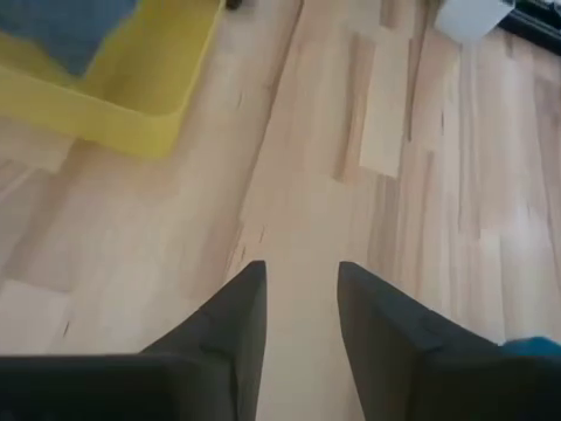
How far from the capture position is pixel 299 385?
269 mm

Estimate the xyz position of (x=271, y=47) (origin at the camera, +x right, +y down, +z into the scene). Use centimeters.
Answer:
(-0.9, -16.7, 38.8)

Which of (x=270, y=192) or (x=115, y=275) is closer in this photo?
(x=115, y=275)

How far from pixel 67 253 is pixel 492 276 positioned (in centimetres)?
36.5

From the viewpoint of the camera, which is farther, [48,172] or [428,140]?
[428,140]

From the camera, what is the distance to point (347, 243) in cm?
32.6

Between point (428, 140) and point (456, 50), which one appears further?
point (456, 50)

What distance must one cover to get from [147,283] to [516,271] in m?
0.340

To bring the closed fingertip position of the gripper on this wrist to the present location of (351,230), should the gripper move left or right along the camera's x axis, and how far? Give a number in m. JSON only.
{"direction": "right", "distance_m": 0.053}

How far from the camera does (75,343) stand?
0.237m

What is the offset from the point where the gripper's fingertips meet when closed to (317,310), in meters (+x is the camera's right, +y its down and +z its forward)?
(0.020, 0.059, 0.185)

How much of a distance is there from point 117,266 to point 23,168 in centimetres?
10.0

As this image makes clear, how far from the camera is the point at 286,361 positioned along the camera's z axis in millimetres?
273

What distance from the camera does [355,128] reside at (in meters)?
0.379

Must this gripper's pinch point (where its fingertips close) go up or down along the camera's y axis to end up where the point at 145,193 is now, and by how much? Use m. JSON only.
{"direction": "up", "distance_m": 0.032}

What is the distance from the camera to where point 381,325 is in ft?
0.248

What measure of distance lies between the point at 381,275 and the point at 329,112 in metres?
0.165

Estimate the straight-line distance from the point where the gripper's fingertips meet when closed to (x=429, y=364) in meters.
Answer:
0.053

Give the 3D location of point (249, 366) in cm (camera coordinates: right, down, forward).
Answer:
(-0.6, 2.9, 6.9)

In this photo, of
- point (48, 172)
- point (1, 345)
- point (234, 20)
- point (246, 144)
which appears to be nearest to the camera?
point (1, 345)

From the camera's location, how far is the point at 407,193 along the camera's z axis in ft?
1.204

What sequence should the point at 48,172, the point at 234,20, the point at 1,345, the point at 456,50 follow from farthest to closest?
the point at 456,50 > the point at 234,20 > the point at 48,172 > the point at 1,345

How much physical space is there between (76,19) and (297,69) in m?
0.205

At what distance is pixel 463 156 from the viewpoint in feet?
1.348

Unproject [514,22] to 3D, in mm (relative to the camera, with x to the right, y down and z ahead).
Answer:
(325, -260, 529)

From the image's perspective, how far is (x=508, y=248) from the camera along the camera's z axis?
0.380 meters

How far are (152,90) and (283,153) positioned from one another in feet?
0.415
